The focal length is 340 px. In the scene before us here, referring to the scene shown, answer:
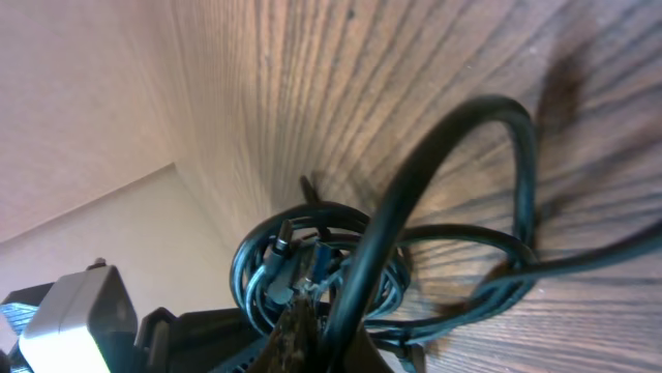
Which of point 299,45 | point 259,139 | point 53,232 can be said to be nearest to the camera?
point 299,45

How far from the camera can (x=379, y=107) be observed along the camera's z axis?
0.126 metres

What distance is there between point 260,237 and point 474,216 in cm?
9.4

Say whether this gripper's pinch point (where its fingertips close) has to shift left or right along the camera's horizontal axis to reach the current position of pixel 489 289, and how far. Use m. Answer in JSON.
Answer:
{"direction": "right", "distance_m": 0.059}

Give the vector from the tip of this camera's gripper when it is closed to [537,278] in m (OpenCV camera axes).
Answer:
(0.065, -0.006, 0.009)

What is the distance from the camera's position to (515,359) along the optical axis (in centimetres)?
14.2

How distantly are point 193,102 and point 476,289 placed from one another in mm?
323

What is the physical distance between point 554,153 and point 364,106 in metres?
0.069

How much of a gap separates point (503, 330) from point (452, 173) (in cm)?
7.4

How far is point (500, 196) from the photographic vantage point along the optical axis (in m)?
0.104

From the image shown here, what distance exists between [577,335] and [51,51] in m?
0.536

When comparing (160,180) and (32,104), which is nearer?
(32,104)

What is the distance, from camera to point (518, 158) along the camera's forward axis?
0.288 feet

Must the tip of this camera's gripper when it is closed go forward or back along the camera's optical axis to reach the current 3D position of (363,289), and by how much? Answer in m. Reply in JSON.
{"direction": "back", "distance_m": 0.032}

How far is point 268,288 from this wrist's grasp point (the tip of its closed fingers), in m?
0.068

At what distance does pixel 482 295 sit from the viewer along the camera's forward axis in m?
0.127

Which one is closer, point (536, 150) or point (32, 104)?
point (536, 150)

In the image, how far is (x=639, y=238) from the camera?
3.08 inches

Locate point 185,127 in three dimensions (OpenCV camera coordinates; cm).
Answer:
(-19.6, -7.8, 46.1)

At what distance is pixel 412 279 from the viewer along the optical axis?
17.7cm

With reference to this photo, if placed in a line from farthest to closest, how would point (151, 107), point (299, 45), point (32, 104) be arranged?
point (151, 107)
point (32, 104)
point (299, 45)

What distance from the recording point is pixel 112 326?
152mm

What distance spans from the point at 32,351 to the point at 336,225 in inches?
5.15

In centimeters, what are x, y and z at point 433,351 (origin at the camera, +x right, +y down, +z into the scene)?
(6.5, 10.2, 20.4)

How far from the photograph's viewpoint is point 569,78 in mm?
72

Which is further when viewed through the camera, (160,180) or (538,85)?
(160,180)

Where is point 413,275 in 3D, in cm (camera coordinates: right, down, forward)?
(4.4, 4.7, 17.4)
